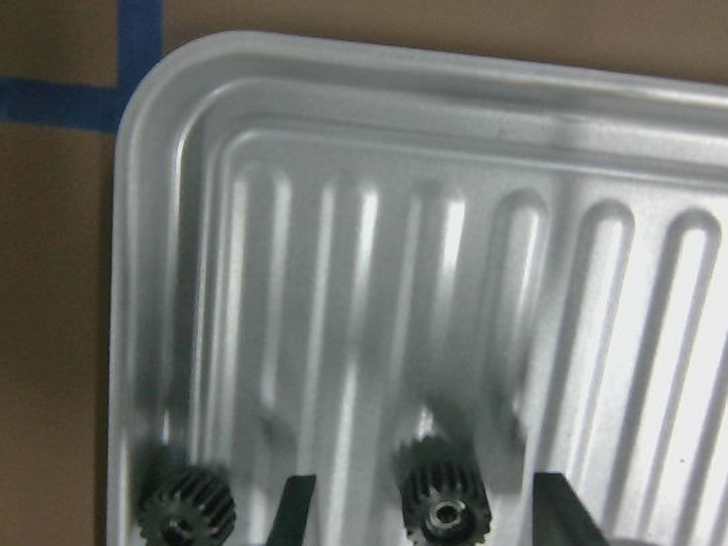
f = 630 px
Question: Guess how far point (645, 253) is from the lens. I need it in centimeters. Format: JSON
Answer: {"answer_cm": 15}

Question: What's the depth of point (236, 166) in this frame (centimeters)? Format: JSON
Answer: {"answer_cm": 15}

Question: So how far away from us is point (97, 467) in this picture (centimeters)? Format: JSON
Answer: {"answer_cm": 17}

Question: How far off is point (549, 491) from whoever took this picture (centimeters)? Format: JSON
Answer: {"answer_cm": 14}

